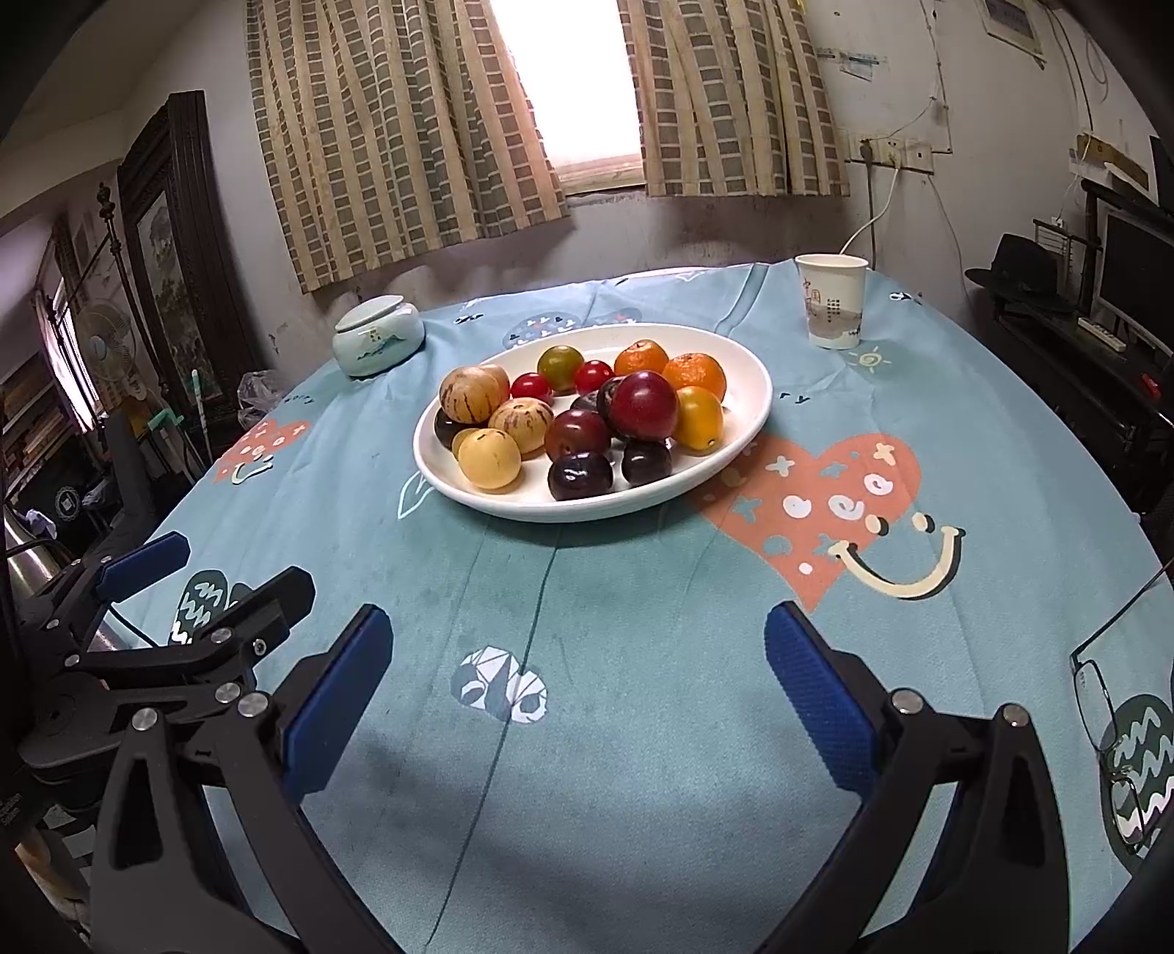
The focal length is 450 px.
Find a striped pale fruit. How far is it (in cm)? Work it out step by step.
Location: (470, 395)
Opposite edges: (449, 417), (490, 371)
Span in pixels = √((490 - 449)² + (417 - 371)²) = 62 px
True span ≈ 4.3 cm
Distance from the camera = focal length · true span / span in pixels = 450 · 4.3 / 62 = 31.2 cm
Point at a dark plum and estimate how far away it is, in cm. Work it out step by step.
Location: (580, 475)
Opposite edges: (547, 479), (612, 471)
Span in pixels = √((612 - 547)² + (479 - 471)²) = 65 px
True span ≈ 3.5 cm
Distance from the camera = focal length · true span / span in pixels = 450 · 3.5 / 65 = 24.2 cm
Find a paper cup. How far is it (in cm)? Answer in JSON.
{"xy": [833, 301], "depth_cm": 33.9}
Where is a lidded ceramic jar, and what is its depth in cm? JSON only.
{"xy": [378, 335], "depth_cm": 53.5}
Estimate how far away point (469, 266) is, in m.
1.13
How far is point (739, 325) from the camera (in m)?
0.44
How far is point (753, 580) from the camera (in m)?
0.20
